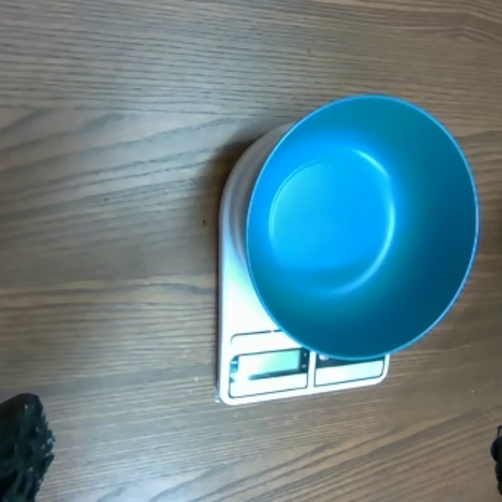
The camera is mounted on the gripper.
(1) Teleop check — nudging the hand 34 centimeters forward, would it still be short of the white scale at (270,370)?
Solution: No.
(2) Which way to the white scale from the tool tip, left or right?
Solution: Left.
